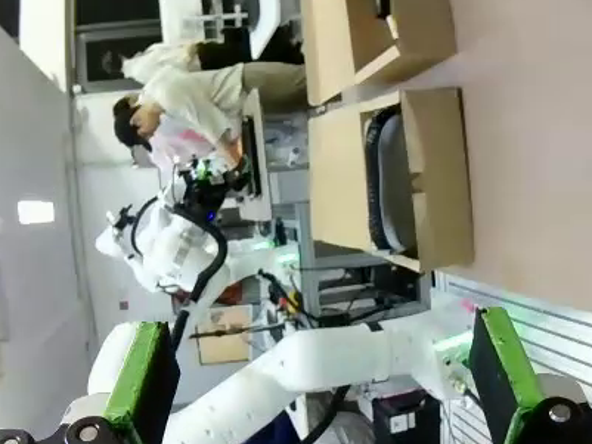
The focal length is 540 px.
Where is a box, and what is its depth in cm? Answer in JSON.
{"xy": [431, 112], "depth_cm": 68.6}
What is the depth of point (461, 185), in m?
0.694
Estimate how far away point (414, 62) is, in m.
0.724
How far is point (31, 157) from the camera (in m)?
4.324
